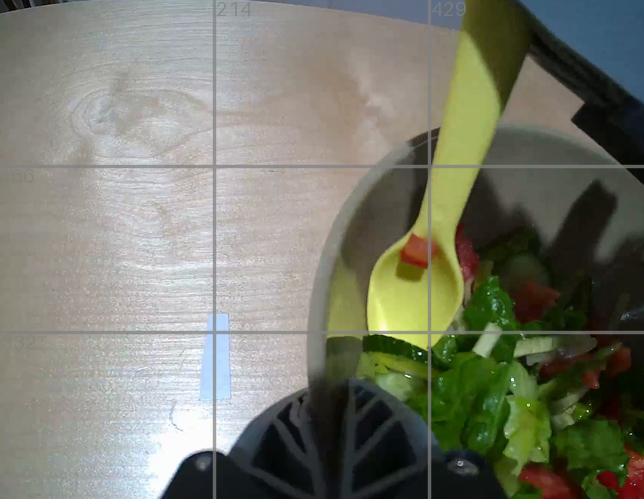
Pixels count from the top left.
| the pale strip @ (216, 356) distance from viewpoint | 0.171 m. |
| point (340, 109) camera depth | 0.279 m. |
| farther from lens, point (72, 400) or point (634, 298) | Point (634, 298). |
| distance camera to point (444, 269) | 0.145 m. |
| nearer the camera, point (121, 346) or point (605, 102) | Point (605, 102). |
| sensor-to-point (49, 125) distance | 0.230 m. |
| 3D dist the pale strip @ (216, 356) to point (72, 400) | 0.066 m. |
